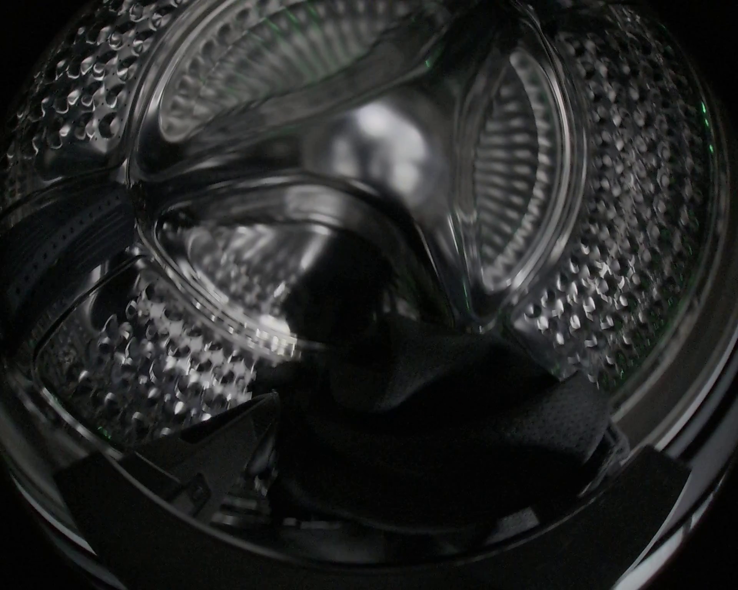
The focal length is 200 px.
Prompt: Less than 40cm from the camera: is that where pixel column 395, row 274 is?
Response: yes

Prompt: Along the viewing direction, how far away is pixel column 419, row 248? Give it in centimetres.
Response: ~16.7cm

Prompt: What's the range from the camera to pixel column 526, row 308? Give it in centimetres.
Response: ~22.8cm

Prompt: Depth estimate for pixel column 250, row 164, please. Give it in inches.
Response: ~4.7in

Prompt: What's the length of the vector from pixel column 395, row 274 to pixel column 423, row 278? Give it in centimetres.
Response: ~2.9cm

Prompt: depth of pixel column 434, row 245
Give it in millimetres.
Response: ~169mm

